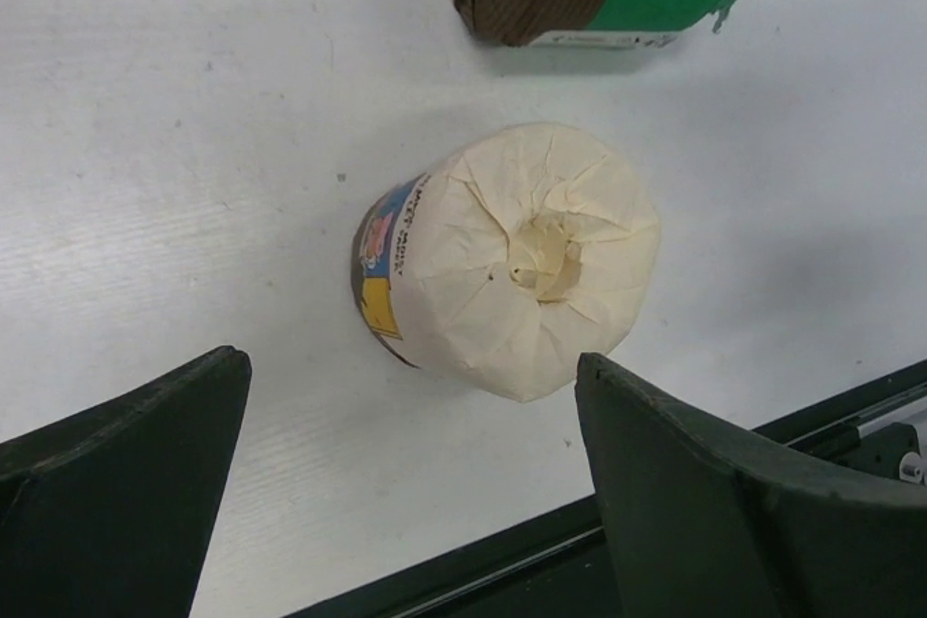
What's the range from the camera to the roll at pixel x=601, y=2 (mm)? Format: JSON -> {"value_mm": 292}
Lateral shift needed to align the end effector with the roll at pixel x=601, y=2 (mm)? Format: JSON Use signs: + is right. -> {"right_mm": 87}
